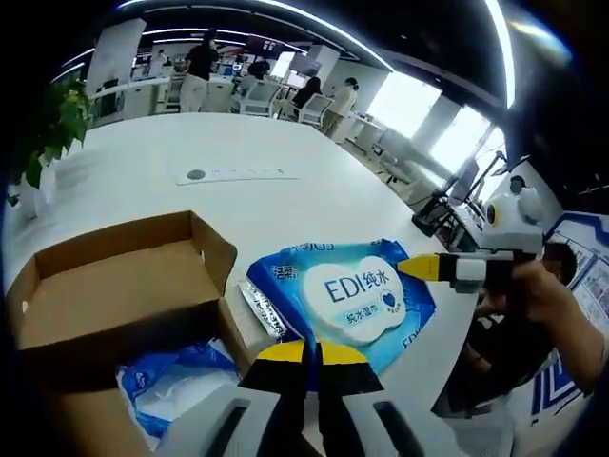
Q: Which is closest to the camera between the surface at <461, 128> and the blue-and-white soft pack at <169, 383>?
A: the blue-and-white soft pack at <169, 383>
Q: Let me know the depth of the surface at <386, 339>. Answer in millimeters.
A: 143 millimeters
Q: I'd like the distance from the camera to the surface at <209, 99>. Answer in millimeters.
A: 1777 millimeters
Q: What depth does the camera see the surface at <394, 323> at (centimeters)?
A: 15.1 centimeters
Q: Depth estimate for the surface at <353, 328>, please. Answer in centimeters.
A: 12.9 centimeters
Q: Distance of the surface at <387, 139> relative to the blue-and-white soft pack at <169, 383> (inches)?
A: 185.5 inches
